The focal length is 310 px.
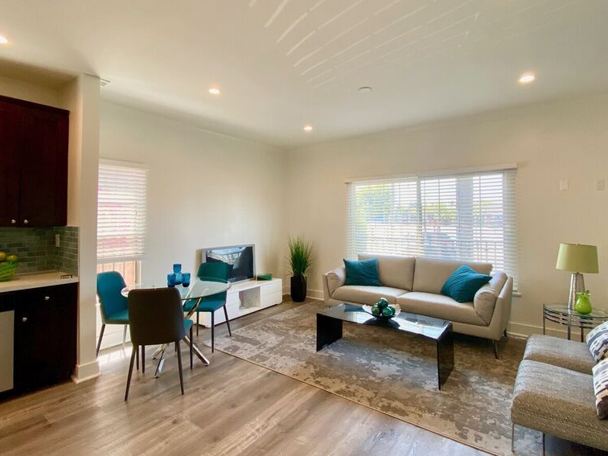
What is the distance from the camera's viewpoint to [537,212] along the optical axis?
12.6ft

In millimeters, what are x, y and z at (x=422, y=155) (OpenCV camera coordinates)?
(1793, -1110, 4647)

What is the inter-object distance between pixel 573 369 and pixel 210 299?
3427 millimetres

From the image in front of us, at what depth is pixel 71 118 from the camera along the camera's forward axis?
2.95 meters

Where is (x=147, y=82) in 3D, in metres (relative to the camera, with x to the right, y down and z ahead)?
(-1.59, -1.49, 3.02)

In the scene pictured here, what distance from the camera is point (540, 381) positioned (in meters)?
2.09

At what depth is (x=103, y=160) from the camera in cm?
350

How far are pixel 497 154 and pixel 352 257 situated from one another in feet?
8.64

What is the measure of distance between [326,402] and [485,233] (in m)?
3.09

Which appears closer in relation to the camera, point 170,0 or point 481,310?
point 170,0

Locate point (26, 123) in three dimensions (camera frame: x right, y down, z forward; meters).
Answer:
(-2.53, -0.96, 2.71)

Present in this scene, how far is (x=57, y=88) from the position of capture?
3091 millimetres

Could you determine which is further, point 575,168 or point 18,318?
point 575,168

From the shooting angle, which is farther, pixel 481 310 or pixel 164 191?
pixel 164 191

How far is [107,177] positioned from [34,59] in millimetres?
1356

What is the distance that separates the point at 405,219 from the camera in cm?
487

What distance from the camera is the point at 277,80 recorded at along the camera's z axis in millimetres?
2964

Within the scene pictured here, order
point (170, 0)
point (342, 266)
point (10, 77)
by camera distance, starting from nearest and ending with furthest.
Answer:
point (170, 0)
point (10, 77)
point (342, 266)

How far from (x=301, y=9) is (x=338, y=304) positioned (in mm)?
3477

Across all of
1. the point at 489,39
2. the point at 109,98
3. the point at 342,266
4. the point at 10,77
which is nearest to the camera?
the point at 489,39

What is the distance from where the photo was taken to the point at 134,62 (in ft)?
8.55

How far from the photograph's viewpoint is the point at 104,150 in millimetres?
3554

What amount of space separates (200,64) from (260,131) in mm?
2181
